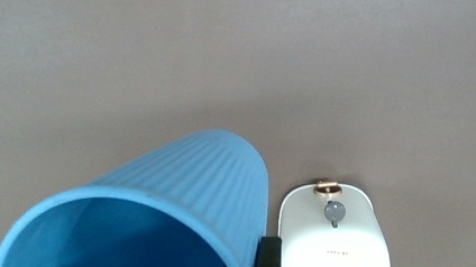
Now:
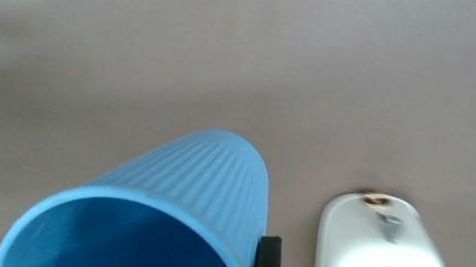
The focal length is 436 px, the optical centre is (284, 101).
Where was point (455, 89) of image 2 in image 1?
[398, 74]
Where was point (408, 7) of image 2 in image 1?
out of view
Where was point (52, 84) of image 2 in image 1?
[3, 95]
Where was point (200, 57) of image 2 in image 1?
[147, 59]
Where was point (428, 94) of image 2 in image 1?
[373, 81]
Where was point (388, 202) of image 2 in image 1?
[339, 189]
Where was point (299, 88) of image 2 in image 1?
[246, 83]
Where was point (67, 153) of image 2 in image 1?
[23, 162]
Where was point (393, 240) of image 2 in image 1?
[337, 225]
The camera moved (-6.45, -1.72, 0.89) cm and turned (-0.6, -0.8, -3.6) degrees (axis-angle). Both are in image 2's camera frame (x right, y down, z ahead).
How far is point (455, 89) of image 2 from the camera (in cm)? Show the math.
In image 1: (398, 74)
Lens distortion: small
Corrected for the turn = (398, 74) rotated by (0.6, 0.8, 3.6) degrees = (406, 77)
Disparity in x = 406 − 455 = -49 px
Pixels from centre = 406 − 284 = 122 px
Depth = (focal length × move right − pixels from centre × move ahead) ÷ disparity = (436 × (-6.45) − 122 × 0.89) ÷ (-49) = (-2812.2 − 108.58) ÷ (-49) = -2920.78 ÷ (-49) = 59.6 cm
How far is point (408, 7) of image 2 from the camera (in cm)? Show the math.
In image 1: out of view, so can't triangulate
Depth by eye ≈ 58.8 cm
